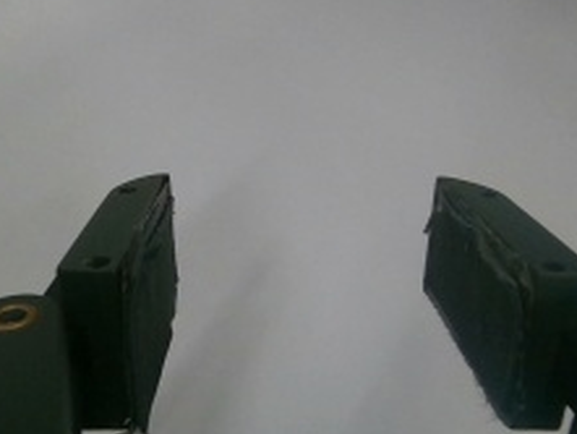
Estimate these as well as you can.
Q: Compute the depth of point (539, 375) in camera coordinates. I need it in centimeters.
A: About 8.0 centimeters
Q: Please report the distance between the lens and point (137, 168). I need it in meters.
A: About 0.172 meters
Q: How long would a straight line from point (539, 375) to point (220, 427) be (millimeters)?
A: About 93 millimeters
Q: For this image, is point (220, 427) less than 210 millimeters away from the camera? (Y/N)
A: Y
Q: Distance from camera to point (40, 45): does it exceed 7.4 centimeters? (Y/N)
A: Y
